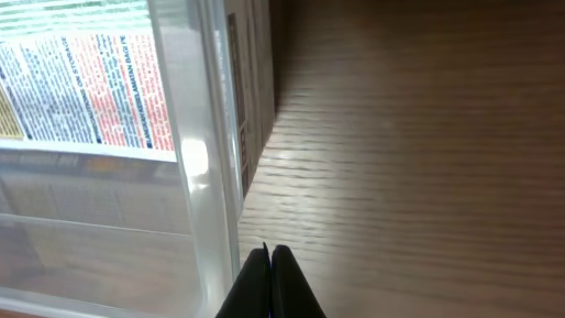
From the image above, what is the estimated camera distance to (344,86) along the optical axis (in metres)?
0.154

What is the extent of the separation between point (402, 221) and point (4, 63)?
222 millimetres

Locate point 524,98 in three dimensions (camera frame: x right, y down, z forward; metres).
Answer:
(0.095, -0.024, 0.142)

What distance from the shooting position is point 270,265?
0.082 m

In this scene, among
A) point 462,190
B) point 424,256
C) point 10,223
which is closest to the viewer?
point 462,190

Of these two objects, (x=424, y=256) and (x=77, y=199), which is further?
(x=77, y=199)

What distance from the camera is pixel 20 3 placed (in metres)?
0.161

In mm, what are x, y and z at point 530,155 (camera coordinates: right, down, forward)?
(104, -2, 152)

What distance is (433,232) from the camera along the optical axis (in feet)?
0.592

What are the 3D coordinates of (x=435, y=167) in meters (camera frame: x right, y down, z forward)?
(0.069, 0.004, 0.164)

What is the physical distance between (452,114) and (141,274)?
210 mm

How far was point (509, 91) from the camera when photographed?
0.142 metres

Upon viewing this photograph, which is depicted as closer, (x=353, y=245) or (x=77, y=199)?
(x=353, y=245)

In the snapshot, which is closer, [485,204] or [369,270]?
[485,204]

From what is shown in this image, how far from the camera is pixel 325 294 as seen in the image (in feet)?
0.711

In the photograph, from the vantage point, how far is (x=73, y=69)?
0.173m

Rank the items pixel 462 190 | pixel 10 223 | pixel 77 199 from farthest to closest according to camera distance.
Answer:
pixel 10 223 > pixel 77 199 > pixel 462 190

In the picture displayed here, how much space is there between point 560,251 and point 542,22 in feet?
0.353

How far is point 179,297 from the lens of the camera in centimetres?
24.0

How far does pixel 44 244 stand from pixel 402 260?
0.238 meters

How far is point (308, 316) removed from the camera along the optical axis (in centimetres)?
6.2

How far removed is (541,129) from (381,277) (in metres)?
0.107

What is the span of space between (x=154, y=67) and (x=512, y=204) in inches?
6.90
